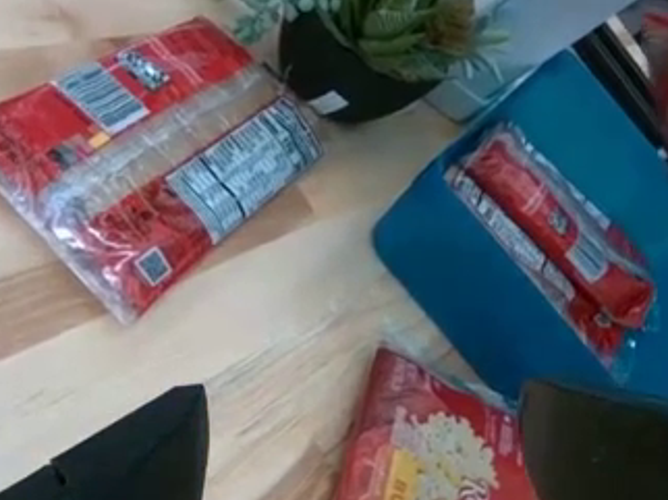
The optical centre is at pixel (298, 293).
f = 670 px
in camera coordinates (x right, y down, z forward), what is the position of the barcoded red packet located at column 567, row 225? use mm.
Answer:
(148, -37, 370)
